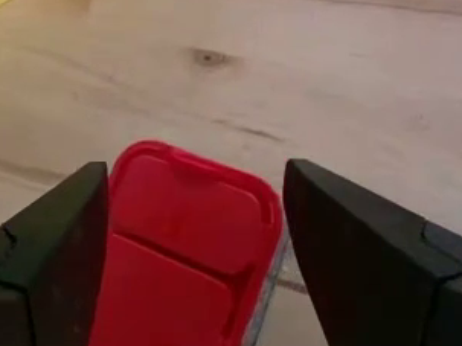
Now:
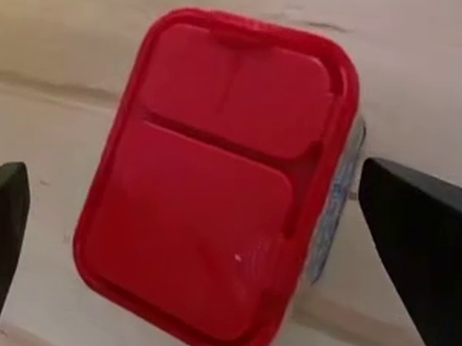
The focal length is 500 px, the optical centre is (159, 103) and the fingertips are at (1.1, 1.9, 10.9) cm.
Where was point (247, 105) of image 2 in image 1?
[198, 228]
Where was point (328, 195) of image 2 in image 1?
[256, 305]
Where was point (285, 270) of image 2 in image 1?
out of view
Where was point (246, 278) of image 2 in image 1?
out of view
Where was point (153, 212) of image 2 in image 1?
[121, 312]
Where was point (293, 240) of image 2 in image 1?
[230, 339]
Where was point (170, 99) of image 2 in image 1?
[137, 219]
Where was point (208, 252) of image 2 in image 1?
out of view
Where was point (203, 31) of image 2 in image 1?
[163, 163]
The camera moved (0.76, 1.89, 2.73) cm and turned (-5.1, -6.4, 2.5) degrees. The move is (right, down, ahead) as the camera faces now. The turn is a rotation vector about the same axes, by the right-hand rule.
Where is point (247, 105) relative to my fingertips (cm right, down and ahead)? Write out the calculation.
Match in image 1: (198, 228)
Lens distortion: small
Without the rotation = (198, 228) rotated by (5.1, 6.4, -2.5) degrees = (258, 180)
Disparity in y = 180 − 105 = 75 px
Pixels from centre = 180 − 103 = 77 px
Depth = (focal length × move down − pixels from centre × move ahead) ÷ disparity = (500 × 1.89 − 77 × 2.73) ÷ 75 = (945 − 210.21) ÷ 75 = 734.79 ÷ 75 = 9.8 cm
Right of the camera = (x − centre x) × depth ÷ focal length = (247 − 159) × 9.8 ÷ 500 = 1.7 cm
Down from the camera = (y − centre y) × depth ÷ focal length = (105 − 103) × 9.8 ÷ 500 = 0.0 cm
Offset = (right, down, depth) − fingertips = (1.7, 0.0, 9.8) − (1.1, 1.9, 10.9) = (0.6, -1.9, -1.1) cm
Between the fingers? no
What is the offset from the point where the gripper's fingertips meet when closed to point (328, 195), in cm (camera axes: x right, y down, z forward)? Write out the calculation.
Match in image 1: (256, 305)
Lens distortion: small
Without the rotation = (256, 305) rotated by (5.1, 6.4, -2.5) degrees = (319, 254)
Disparity in y = 254 − 195 = 59 px
Pixels from centre = 254 − 103 = 151 px
Depth = (focal length × move down − pixels from centre × move ahead) ÷ disparity = (500 × 1.89 − 151 × 2.73) ÷ 59 = (945 − 412.23) ÷ 59 = 532.77 ÷ 59 = 9.0 cm
Right of the camera = (x − centre x) × depth ÷ focal length = (328 − 159) × 9.0 ÷ 500 = 3.0 cm
Down from the camera = (y − centre y) × depth ÷ focal length = (195 − 103) × 9.0 ÷ 500 = 1.7 cm
Offset = (right, down, depth) − fingertips = (3.0, 1.7, 9.0) − (1.1, 1.9, 10.9) = (1.9, -0.2, -1.9) cm
Between the fingers? maybe
